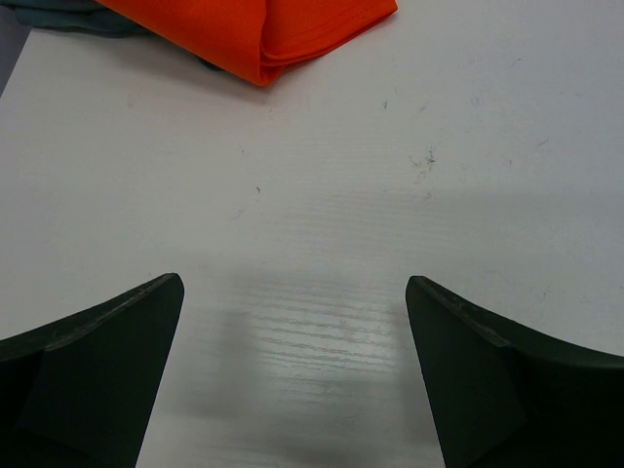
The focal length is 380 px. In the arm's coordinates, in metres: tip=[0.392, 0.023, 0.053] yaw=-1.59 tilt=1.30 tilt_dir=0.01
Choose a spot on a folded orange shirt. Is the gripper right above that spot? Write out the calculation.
Folded orange shirt: pixel (274, 29)
Spot straight below the gripper: (304, 306)
Error right in the picture ~ -0.016 m
Error up in the picture ~ 0.155 m
Picture right, in the arm's axes = (cos(yaw), sin(yaw)) = (cos(-1.59), sin(-1.59)) = (-0.019, -1.000)
Picture up, in the arm's axes = (-sin(yaw), cos(yaw)) = (1.000, -0.019)
Move = error right * picture right + error up * picture up = -0.016 * (-0.019, -1.000) + 0.155 * (1.000, -0.019) = (0.155, 0.013) m
Goal = tip + move = (0.392, 0.023) + (0.155, 0.013) = (0.547, 0.036) m
Distance to move = sqrt(0.155**2 + 0.013**2) = 0.156 m
Lined up (within 0.02 m)? 0.156 >= 0.02, so no
